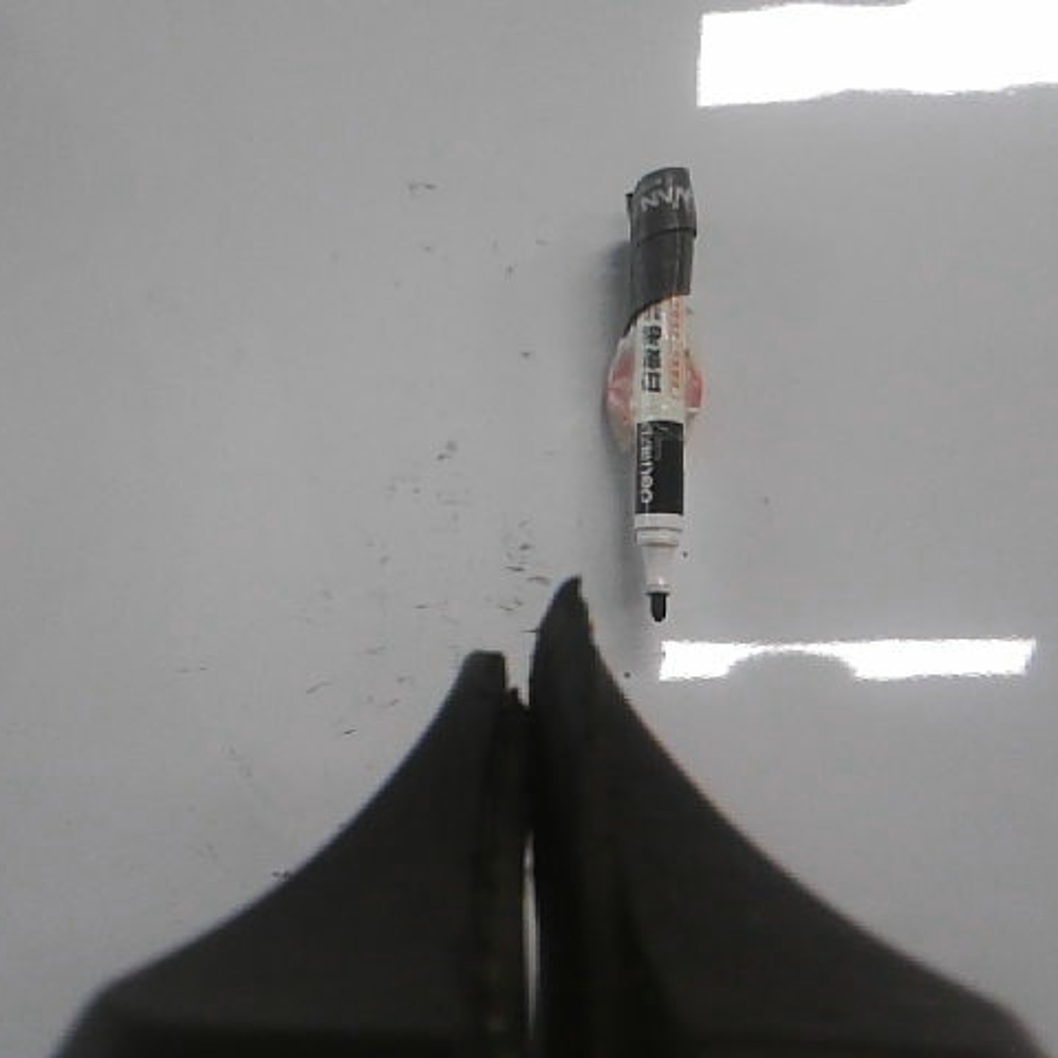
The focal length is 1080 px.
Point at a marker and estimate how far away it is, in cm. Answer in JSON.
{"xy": [660, 203], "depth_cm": 32.8}
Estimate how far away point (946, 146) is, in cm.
35.9
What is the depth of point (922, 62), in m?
0.366
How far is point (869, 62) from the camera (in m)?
0.367
